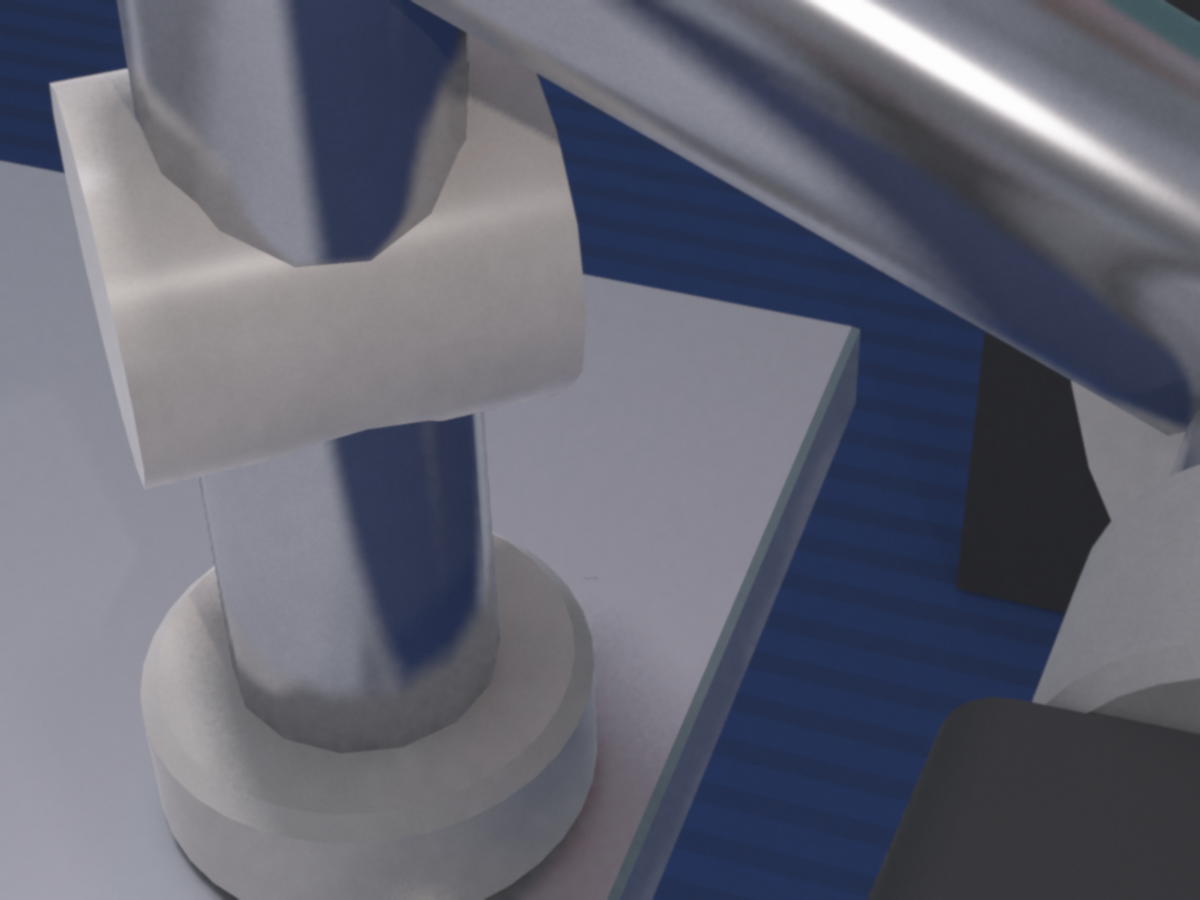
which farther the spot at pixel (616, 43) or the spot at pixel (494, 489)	spot at pixel (494, 489)
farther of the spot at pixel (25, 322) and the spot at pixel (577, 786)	spot at pixel (25, 322)
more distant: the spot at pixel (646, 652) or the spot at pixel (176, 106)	spot at pixel (646, 652)
